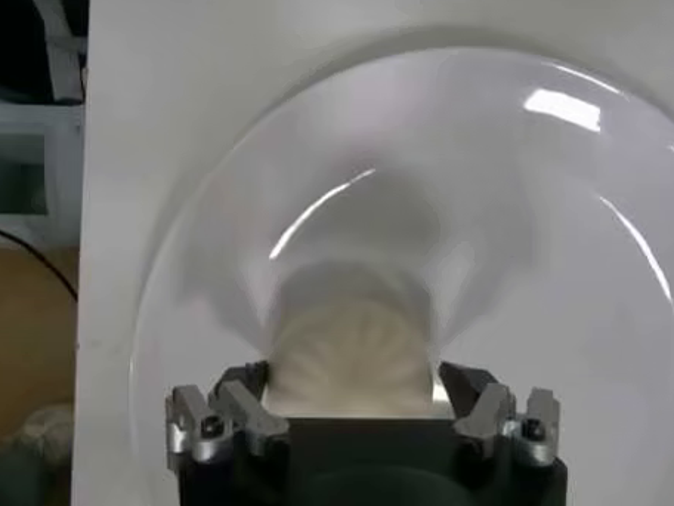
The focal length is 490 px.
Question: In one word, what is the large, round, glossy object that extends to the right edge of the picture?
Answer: Plate

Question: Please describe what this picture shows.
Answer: The picture shows a two-jawed gripper with a pale, rounded, ridged object between its jaws, above a glossy white plate on a light-coloured surface.

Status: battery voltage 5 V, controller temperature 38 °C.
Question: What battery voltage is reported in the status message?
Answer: 5 V

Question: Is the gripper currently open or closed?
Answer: The gripper is open, with its two jaws held apart.

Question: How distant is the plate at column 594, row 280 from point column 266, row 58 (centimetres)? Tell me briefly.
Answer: Somewhere around 20.5 centimetres.

